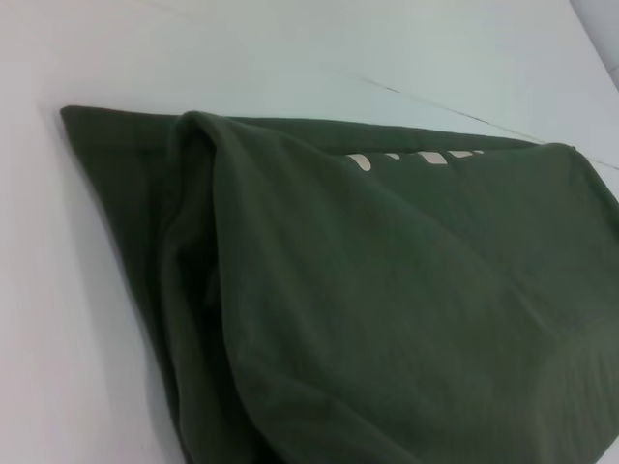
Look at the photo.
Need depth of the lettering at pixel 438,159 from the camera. 424mm from the camera.
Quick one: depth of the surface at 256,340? I'd estimate 235mm.
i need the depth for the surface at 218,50 334mm.
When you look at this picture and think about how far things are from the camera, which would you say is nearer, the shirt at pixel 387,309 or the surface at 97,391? The closer one is the surface at 97,391.
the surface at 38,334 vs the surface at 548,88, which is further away I'd go with the surface at 548,88.
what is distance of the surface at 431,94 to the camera I'd estimate 479mm.
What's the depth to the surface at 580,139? Roughly 662mm from the viewpoint.
